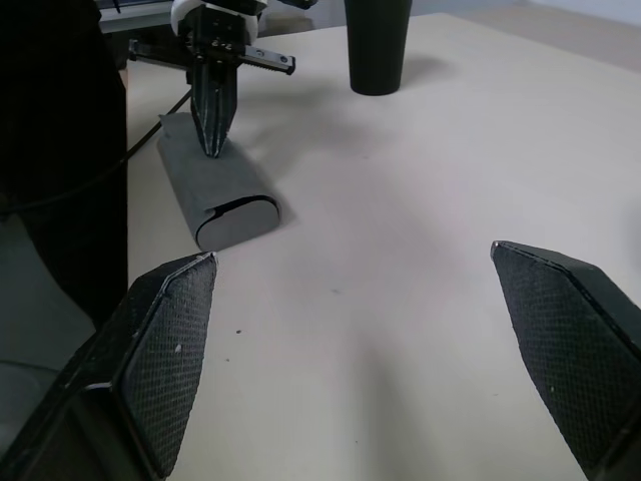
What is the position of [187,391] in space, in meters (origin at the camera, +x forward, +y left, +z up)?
(0.076, 0.025, -0.029)

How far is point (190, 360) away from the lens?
0.078 metres

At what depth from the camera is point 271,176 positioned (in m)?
0.344

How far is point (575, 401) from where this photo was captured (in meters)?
0.069

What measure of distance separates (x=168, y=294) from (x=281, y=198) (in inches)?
9.99

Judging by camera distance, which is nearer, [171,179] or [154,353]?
[154,353]

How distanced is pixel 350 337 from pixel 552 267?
14.4 cm

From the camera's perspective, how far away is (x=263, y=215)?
0.278 meters

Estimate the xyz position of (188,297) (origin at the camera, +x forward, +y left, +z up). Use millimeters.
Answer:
(80, 26, -12)

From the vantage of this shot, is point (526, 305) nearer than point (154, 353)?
No

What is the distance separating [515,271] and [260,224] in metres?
0.209

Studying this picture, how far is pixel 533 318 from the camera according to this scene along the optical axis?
0.083 meters

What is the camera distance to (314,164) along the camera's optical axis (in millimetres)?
355

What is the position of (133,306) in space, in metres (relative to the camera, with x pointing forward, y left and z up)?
(0.067, 0.031, -0.011)

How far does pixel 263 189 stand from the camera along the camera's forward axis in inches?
10.96

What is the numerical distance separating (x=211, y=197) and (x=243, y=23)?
0.146m

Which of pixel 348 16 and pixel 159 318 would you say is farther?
pixel 348 16

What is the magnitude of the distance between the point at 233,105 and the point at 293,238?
0.120 metres

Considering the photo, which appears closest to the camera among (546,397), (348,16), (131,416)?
(131,416)

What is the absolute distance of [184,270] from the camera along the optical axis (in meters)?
0.080

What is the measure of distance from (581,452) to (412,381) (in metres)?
0.125

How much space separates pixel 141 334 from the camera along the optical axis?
61mm

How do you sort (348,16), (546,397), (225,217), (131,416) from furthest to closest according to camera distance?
1. (348,16)
2. (225,217)
3. (546,397)
4. (131,416)
